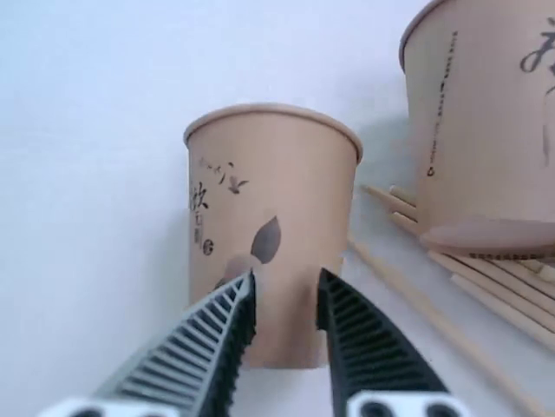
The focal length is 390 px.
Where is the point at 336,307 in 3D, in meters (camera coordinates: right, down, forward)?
(0.019, 0.029, 0.109)

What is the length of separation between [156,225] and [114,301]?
38 mm

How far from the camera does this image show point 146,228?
18.7 centimetres

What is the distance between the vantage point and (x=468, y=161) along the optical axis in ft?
0.389

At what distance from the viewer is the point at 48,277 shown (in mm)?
189

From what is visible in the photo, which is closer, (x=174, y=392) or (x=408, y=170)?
(x=174, y=392)

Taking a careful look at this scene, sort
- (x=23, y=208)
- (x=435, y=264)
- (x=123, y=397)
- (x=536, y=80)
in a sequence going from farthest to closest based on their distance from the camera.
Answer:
1. (x=23, y=208)
2. (x=435, y=264)
3. (x=536, y=80)
4. (x=123, y=397)

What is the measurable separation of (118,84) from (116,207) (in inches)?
2.88

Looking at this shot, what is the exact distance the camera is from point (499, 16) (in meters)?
0.120

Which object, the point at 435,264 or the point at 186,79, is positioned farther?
the point at 186,79

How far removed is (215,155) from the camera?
127 millimetres

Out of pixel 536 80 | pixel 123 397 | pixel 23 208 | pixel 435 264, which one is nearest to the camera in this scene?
pixel 123 397

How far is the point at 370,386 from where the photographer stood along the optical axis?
85 mm

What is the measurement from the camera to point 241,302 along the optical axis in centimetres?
11.2

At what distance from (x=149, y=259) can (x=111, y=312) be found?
0.092 ft

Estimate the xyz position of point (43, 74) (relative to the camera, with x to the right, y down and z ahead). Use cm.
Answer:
(-13.3, -7.7, 23.5)

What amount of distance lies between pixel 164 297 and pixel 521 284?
14.1 cm

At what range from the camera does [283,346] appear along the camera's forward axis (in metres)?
0.121

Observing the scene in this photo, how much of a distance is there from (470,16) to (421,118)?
34 mm

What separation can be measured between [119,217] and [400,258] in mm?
130

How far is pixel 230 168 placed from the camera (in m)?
0.124

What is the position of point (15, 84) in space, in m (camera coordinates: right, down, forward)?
(-0.151, -0.071, 0.236)
